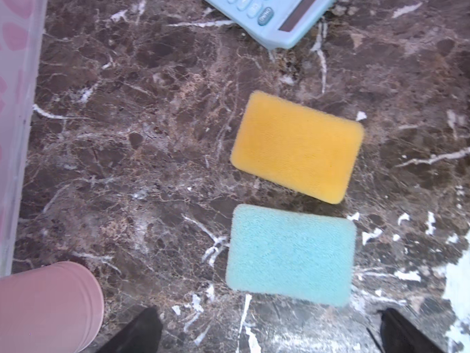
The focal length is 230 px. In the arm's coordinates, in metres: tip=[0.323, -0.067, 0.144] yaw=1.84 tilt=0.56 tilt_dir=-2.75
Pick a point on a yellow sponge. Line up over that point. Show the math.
Yellow sponge: at (296, 146)
Spot straight below the gripper: (278, 261)
Gap right in the picture ≈ 0.017 m
Gap up in the picture ≈ 0.096 m
Picture right, in the arm's axes = (cos(yaw), sin(yaw)) = (cos(1.84), sin(1.84)) = (-0.266, 0.964)
Picture up, in the arm's axes = (-sin(yaw), cos(yaw)) = (-0.964, -0.266)
Move = gap right × picture right + gap up × picture up = 0.017 × (-0.266, 0.964) + 0.096 × (-0.964, -0.266) = (-0.097, -0.009) m
Goal = tip + move = (0.323, -0.067) + (-0.097, -0.009) = (0.226, -0.076) m
Length of the move = √((-0.097)² + (-0.009)²) = 0.097 m
Lined up already (within 0.02 m)? 0.097 ≥ 0.02, so no
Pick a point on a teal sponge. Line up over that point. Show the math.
Teal sponge: at (291, 255)
Spot straight below the gripper: (278, 261)
Gap right in the picture ≈ 0.012 m
Gap up in the picture ≈ 0.005 m
Picture right, in the arm's axes = (cos(yaw), sin(yaw)) = (cos(1.84), sin(1.84)) = (-0.266, 0.964)
Picture up, in the arm's axes = (-sin(yaw), cos(yaw)) = (-0.964, -0.266)
Move = gap right × picture right + gap up × picture up = 0.012 × (-0.266, 0.964) + 0.005 × (-0.964, -0.266) = (-0.008, 0.010) m
Goal = tip + move = (0.323, -0.067) + (-0.008, 0.010) = (0.315, -0.057) m
Length of the move = √((-0.008)² + 0.010²) = 0.013 m
Lined up already (within 0.02 m)? 0.013 < 0.02, so yes
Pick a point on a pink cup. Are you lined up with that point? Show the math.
Pink cup: at (18, 315)
Spot straight below the gripper: (278, 261)
Gap right in the picture ≈ -0.194 m
Gap up in the picture ≈ -0.031 m
Picture right, in the arm's axes = (cos(yaw), sin(yaw)) = (cos(1.84), sin(1.84)) = (-0.266, 0.964)
Picture up, in the arm's axes = (-sin(yaw), cos(yaw)) = (-0.964, -0.266)
Move = gap right × picture right + gap up × picture up = -0.194 × (-0.266, 0.964) + (-0.031) × (-0.964, -0.266) = (0.081, -0.179) m
Goal = tip + move = (0.323, -0.067) + (0.081, -0.179) = (0.404, -0.246) m
Length of the move = √(0.081² + (-0.179)²) = 0.196 m
Lined up (within 0.02 m)? 0.196 ≥ 0.02, so no
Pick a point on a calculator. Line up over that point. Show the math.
Calculator: at (268, 8)
Spot straight below the gripper: (278, 261)
Gap right in the picture ≈ -0.008 m
Gap up in the picture ≈ 0.219 m
Picture right, in the arm's axes = (cos(yaw), sin(yaw)) = (cos(1.84), sin(1.84)) = (-0.266, 0.964)
Picture up, in the arm's axes = (-sin(yaw), cos(yaw)) = (-0.964, -0.266)
Move = gap right × picture right + gap up × picture up = -0.008 × (-0.266, 0.964) + 0.219 × (-0.964, -0.266) = (-0.209, -0.066) m
Goal = tip + move = (0.323, -0.067) + (-0.209, -0.066) = (0.114, -0.133) m
Length of the move = √((-0.209)² + (-0.066)²) = 0.219 m
Lined up already (within 0.02 m)? 0.219 ≥ 0.02, so no
